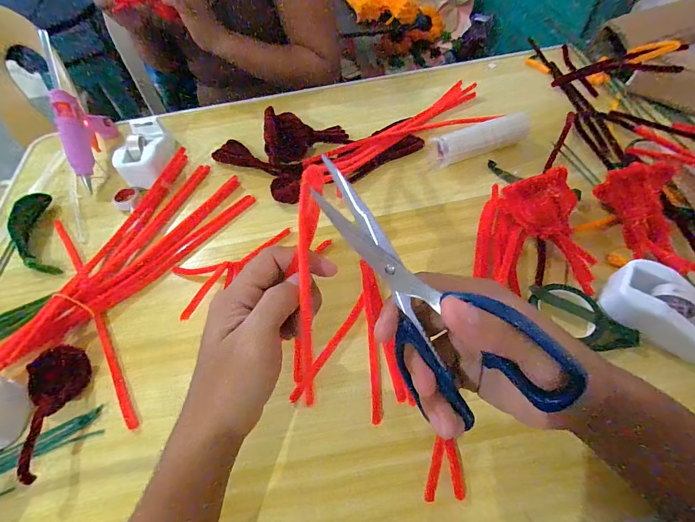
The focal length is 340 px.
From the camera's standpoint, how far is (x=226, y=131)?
0.479 m

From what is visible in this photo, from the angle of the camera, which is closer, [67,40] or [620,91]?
[620,91]

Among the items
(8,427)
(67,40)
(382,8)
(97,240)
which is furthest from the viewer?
(67,40)

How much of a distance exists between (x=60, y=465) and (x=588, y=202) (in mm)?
564

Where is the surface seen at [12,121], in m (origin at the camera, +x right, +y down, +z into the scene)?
(-0.958, -0.398, 0.964)

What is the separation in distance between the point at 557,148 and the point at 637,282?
21.1 centimetres

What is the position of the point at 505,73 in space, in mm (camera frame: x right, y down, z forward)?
(241, -284, 512)

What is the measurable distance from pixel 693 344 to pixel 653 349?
2.6cm

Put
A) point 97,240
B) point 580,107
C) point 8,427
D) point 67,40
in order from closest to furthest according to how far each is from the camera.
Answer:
point 8,427 < point 97,240 < point 580,107 < point 67,40

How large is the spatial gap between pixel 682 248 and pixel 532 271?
0.475 ft

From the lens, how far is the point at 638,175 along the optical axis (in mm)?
331

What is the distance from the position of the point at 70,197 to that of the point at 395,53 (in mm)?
951

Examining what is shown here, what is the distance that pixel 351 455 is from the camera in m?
0.277

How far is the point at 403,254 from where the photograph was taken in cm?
36.1

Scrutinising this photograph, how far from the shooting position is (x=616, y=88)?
0.478m

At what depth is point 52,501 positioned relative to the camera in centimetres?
26.1

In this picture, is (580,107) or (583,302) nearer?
(583,302)

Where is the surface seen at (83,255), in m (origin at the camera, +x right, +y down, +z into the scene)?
(-0.301, -0.007, 0.384)

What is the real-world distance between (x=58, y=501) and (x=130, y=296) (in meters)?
0.176

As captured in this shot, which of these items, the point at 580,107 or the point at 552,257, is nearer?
the point at 552,257

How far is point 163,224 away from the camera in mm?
405

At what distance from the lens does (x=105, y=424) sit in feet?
0.953

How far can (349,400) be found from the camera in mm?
294
